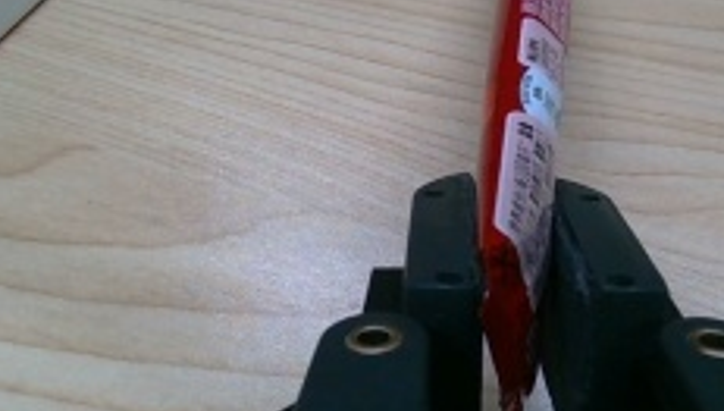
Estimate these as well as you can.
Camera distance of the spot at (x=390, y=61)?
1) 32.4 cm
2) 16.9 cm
2
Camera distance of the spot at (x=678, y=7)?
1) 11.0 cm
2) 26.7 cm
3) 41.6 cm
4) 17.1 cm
4
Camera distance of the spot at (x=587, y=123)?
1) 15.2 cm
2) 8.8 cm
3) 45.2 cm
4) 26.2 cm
1
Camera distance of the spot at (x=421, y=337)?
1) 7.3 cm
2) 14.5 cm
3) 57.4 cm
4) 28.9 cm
1
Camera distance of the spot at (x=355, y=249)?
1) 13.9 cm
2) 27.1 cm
1
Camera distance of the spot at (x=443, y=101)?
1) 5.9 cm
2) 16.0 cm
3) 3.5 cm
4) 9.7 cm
2
